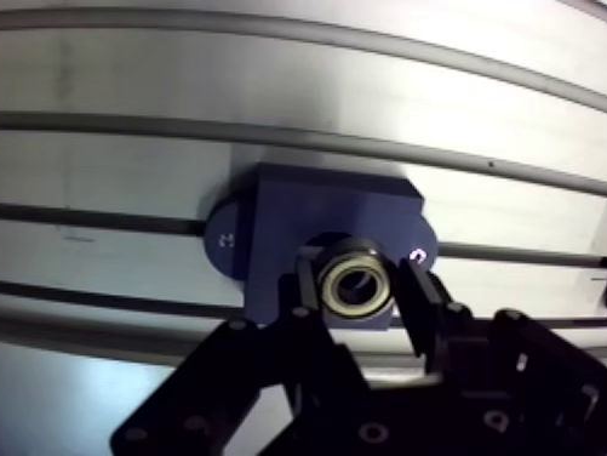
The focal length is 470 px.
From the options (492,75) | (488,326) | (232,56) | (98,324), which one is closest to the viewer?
(488,326)

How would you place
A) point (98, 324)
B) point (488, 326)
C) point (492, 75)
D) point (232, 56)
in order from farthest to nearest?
point (98, 324) > point (492, 75) > point (232, 56) > point (488, 326)

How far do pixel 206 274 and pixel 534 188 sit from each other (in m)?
0.186

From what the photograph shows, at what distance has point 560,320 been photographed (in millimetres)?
288

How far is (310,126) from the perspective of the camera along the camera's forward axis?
8.24 inches

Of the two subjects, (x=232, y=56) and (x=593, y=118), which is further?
(x=593, y=118)

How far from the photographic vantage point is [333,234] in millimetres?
207

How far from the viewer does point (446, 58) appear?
8.18 inches

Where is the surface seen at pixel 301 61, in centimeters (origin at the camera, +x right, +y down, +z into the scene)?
(-0.1, -7.3, 19.6)

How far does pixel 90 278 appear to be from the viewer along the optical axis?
0.232 m

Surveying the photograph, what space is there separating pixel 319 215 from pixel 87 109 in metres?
0.117

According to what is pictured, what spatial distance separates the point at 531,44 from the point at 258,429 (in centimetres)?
27.5

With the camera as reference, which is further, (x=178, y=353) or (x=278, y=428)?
(x=278, y=428)

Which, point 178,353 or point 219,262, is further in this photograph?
point 178,353

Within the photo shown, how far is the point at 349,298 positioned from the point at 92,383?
17.2 cm

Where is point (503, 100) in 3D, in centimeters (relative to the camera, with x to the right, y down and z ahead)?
(10.1, -6.4, 21.2)

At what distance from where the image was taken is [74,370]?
0.243 m

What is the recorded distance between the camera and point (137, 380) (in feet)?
0.820

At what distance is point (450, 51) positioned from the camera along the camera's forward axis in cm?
20.6

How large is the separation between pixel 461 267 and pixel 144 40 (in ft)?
0.663

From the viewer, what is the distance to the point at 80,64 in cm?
18.3

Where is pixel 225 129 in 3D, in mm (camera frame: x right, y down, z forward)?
(-36, -46, 211)

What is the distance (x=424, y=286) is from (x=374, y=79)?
10.1 cm
